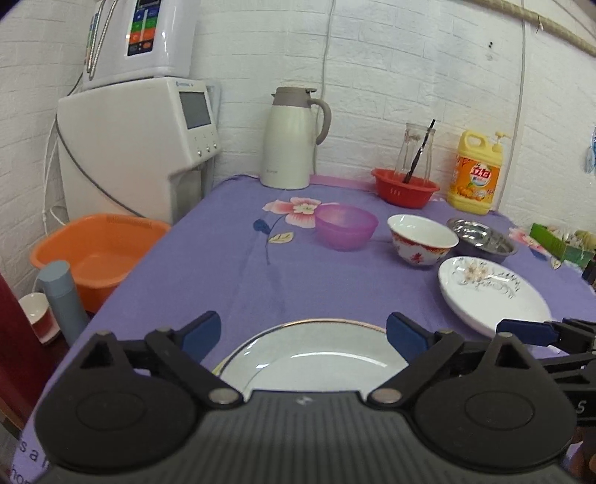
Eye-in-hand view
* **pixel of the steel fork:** Not in frame
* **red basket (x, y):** (404, 190)
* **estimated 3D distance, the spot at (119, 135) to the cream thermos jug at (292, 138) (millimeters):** 427
